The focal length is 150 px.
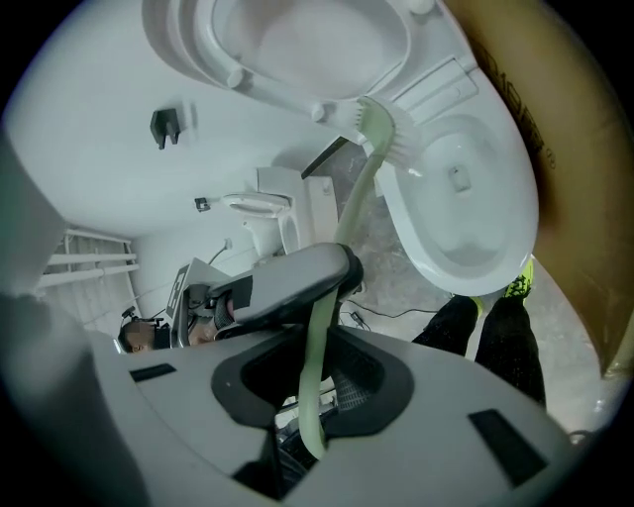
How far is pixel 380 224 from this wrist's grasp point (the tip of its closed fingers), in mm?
1005

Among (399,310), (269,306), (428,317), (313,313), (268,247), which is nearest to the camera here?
(269,306)

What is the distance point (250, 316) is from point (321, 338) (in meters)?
0.05

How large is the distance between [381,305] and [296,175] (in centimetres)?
119.3

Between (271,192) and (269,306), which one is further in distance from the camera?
(271,192)

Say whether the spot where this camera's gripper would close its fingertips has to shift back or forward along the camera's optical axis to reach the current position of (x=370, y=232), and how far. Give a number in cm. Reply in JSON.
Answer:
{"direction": "forward", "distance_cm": 95.5}

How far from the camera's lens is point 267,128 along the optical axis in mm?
760

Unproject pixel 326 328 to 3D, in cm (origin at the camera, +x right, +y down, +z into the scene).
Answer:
(0.7, 5.4, 9.9)

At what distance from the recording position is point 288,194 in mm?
1000

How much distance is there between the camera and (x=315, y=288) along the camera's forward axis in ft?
0.26

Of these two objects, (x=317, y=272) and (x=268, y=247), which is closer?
(x=317, y=272)

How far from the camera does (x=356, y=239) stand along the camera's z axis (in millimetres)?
1205

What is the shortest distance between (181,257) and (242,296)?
320.9cm

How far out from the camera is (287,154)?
1083mm

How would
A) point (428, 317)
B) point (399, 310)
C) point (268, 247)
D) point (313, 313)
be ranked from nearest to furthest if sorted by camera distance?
point (313, 313), point (428, 317), point (399, 310), point (268, 247)

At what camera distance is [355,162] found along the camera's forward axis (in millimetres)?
991

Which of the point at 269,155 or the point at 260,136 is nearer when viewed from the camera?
the point at 260,136

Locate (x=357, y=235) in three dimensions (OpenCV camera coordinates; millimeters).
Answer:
(328, -140, 1185)

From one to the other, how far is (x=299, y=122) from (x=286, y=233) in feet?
2.81

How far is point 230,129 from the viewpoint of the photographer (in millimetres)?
684

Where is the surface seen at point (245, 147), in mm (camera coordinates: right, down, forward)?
(-512, -754, 877)

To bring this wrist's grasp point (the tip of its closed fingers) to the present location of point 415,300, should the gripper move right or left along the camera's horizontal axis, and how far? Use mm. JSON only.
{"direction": "right", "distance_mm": 650}

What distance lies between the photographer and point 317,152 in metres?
1.13

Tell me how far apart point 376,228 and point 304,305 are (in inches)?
40.85

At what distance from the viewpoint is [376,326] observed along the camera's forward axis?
1.17 metres

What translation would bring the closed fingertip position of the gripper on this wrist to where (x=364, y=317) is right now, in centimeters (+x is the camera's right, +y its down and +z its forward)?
(44.7, 55.4, 118.6)

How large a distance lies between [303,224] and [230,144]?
0.79 metres
